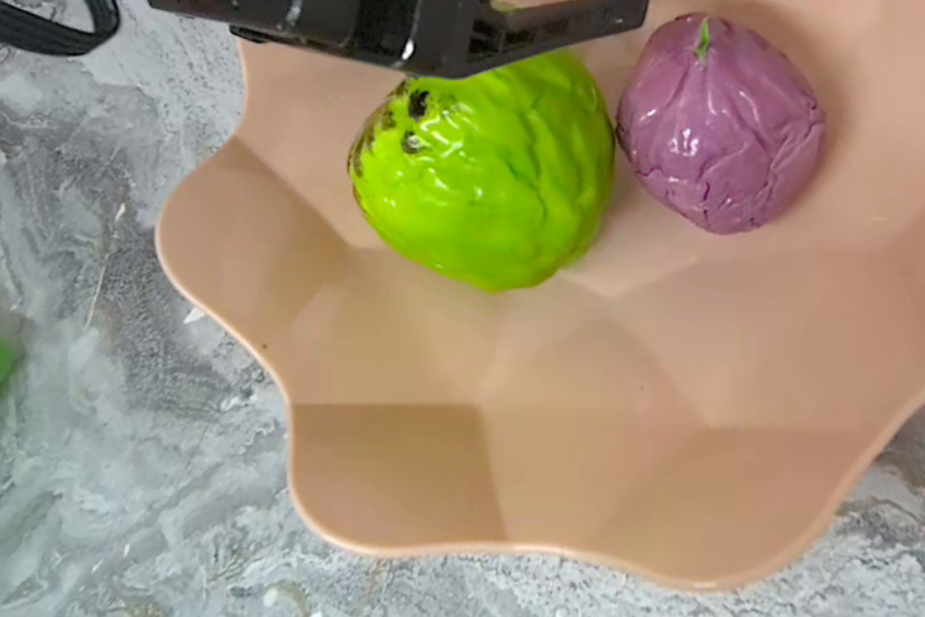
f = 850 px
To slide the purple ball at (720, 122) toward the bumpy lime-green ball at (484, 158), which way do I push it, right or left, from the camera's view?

left

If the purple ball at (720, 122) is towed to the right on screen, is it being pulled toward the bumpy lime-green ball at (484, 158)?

no

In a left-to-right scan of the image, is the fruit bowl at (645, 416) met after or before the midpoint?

after

